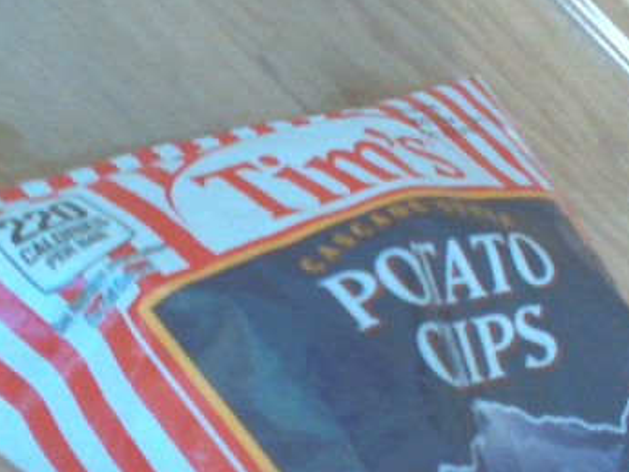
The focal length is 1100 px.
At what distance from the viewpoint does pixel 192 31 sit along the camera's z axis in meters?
0.218

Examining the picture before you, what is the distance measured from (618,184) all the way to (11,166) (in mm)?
144

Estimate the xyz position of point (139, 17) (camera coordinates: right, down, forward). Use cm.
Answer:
(-3.4, -4.2, 21.4)

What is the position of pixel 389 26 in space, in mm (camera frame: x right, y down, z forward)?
(16, -45, 238)

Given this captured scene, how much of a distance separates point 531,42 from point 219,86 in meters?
0.077

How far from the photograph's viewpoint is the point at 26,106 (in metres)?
0.206

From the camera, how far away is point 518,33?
0.828ft

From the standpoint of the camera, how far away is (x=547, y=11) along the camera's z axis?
25.6cm

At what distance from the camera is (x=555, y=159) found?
26.0 cm

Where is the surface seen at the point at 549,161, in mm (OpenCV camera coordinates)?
(55, -17, 259)

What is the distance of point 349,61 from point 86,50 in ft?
0.184

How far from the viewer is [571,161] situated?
0.859 ft

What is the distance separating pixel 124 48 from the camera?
21.3cm

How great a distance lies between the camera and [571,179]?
26.2cm

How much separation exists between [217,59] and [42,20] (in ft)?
0.115

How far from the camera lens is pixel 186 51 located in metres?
0.218

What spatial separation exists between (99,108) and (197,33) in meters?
0.025
